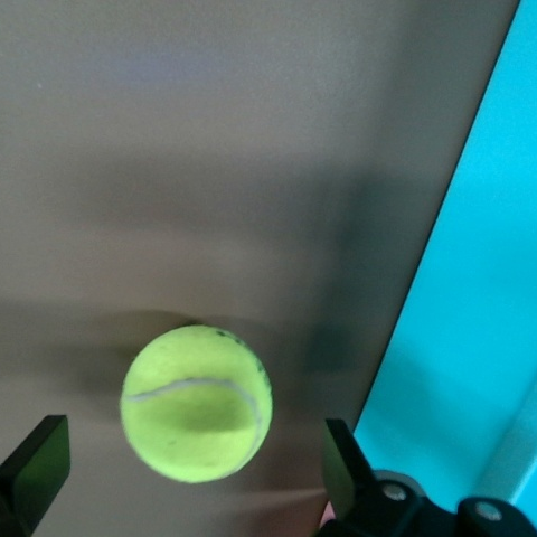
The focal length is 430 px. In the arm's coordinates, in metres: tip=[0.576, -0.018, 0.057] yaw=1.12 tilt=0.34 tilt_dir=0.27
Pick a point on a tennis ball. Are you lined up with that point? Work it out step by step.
Tennis ball: at (197, 404)
Going straight down, the gripper lands at: (196, 416)
Error right in the picture ≈ 0.001 m
Error up in the picture ≈ 0.004 m
Picture right, in the arm's axes = (cos(yaw), sin(yaw)) = (cos(1.12), sin(1.12)) = (0.436, 0.900)
Picture up, in the arm's axes = (-sin(yaw), cos(yaw)) = (-0.900, 0.436)
Move = error right × picture right + error up × picture up = 0.001 × (0.436, 0.900) + 0.004 × (-0.900, 0.436) = (-0.003, 0.003) m
Target = tip + move = (0.576, -0.018) + (-0.003, 0.003) = (0.573, -0.015) m
Length of the move = √((-0.003)² + 0.003²) = 0.004 m
Lined up (within 0.02 m)? 0.004 < 0.02, so yes
